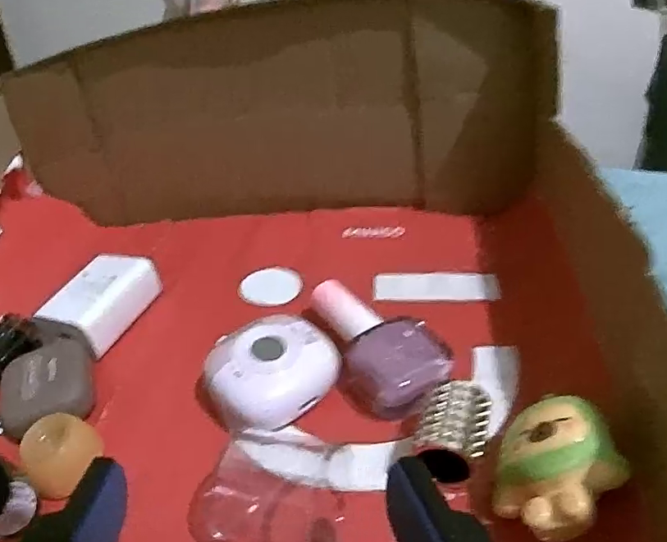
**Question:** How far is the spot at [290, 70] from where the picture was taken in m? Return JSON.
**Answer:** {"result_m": 0.273}

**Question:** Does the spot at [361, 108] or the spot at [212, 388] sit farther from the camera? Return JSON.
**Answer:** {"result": "spot at [361, 108]"}

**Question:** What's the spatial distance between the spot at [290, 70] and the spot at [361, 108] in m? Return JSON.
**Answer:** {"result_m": 0.046}

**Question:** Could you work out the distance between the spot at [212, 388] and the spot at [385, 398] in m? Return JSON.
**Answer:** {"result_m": 0.066}

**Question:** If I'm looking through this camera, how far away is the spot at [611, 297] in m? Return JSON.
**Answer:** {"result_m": 0.167}

